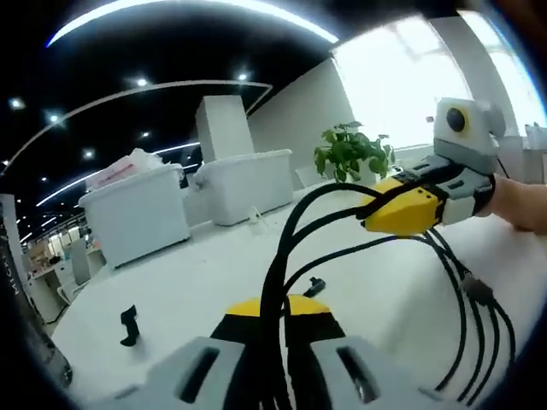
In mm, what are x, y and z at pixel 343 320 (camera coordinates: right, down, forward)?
(56, 98, 129)

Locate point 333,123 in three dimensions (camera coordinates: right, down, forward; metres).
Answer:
(0.866, -1.356, 2.565)

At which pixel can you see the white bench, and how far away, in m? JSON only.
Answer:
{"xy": [171, 290], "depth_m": 0.247}

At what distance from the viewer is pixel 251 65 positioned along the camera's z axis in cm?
234.2

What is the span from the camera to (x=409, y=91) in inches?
57.75

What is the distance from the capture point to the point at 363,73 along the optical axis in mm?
1846

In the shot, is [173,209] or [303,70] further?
[303,70]

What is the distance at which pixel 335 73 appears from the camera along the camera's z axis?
2.153 meters

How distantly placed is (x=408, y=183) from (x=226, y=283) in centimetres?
26.3

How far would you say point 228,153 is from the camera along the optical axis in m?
2.869

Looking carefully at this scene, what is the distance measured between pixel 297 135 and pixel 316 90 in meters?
0.962

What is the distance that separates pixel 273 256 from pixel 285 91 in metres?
3.738

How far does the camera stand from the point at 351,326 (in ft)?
0.388

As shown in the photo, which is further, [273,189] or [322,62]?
[322,62]

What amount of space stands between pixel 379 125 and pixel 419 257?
2525mm

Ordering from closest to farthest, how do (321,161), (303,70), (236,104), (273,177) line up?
(273,177) < (321,161) < (303,70) < (236,104)

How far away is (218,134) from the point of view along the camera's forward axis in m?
2.760

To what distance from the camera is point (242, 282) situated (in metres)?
0.244
